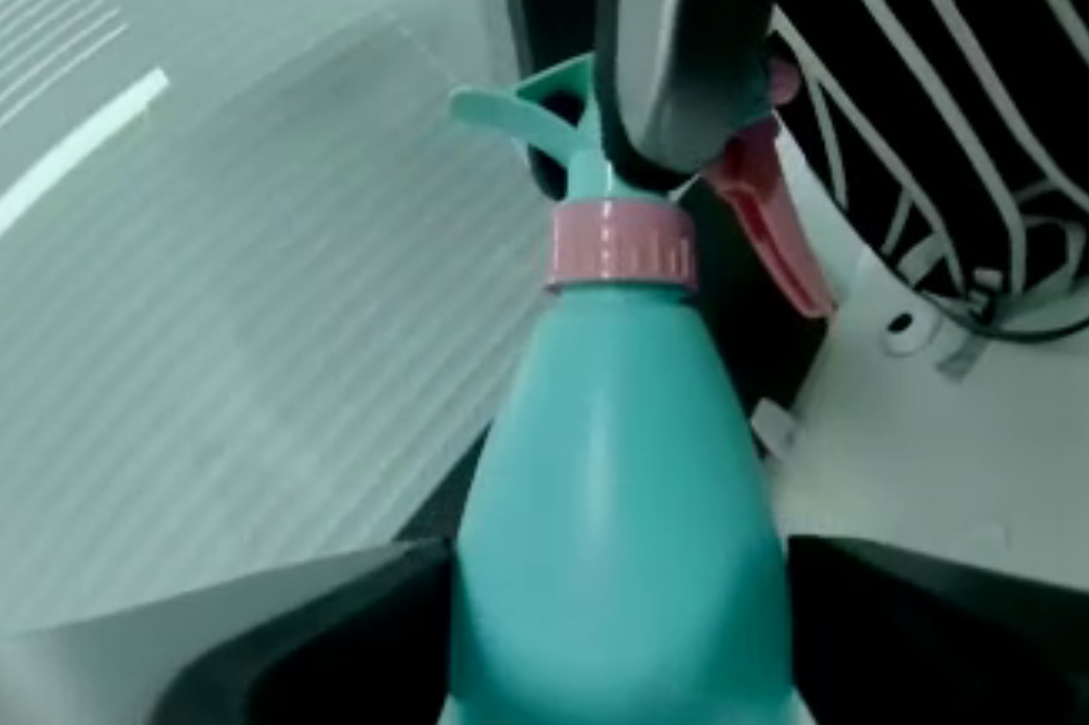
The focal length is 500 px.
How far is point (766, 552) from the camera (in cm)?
7.9
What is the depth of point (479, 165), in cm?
46.0
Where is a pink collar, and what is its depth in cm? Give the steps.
Location: (626, 248)
Opposite edges: (553, 242), (693, 246)
Apparent size = √((693 - 553)² + (246 - 242)²) = 140 px
Physical size ≈ 2.5 cm
Distance from the camera = focal length × physical size / apparent size = 500 × 2.5 / 140 = 8.9 cm
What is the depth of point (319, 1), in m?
0.410
